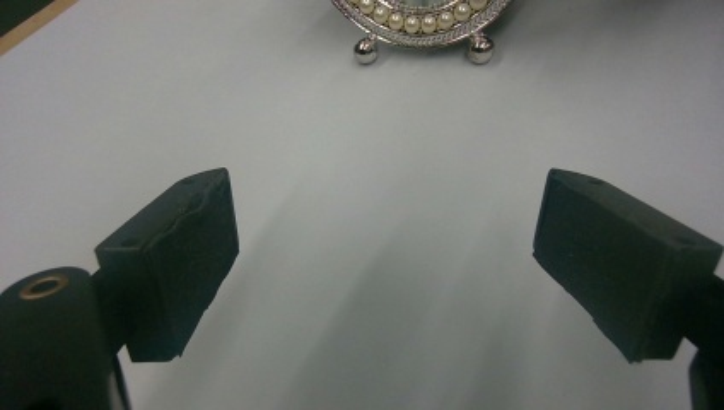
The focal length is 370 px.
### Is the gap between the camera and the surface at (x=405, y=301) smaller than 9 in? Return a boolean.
true

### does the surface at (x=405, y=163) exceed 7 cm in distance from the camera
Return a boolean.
true

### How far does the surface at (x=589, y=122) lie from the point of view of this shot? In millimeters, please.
149 mm

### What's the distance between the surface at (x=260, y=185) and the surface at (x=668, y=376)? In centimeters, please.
15.2 cm

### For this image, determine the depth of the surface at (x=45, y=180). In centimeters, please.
18.9 cm

